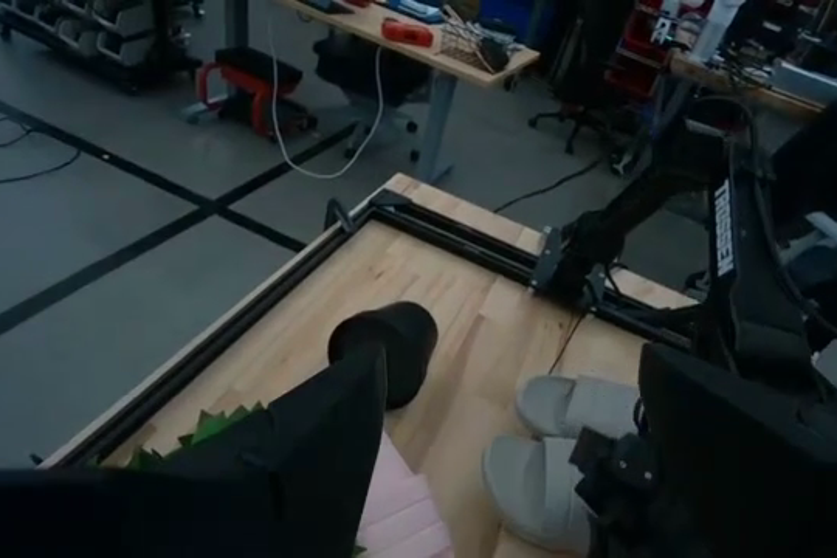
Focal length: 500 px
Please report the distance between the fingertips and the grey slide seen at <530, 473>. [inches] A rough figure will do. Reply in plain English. Distance from the claw tips to the grey slide seen at <530, 473> is estimated at 17 inches.
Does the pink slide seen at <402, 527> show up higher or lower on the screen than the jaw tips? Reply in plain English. In the picture, the pink slide seen at <402, 527> appears lower than the jaw tips.
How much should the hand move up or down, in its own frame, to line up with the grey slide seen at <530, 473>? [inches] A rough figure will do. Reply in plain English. The TCP, moving up or down in the gripper frame to center on the grey slide seen at <530, 473>, needs to go 12 inches down.
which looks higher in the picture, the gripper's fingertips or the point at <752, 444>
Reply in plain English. In the picture, the gripper's fingertips appear higher than the point at <752, 444>.
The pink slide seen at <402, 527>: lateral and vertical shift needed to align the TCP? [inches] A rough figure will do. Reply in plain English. Relative to where the gripper currently aims, the pink slide seen at <402, 527> lies 3 inches to the left and 12 inches down.
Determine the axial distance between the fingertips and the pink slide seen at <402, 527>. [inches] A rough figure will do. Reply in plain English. The gripper's remaining advance to be level with the pink slide seen at <402, 527> is 10 inches.
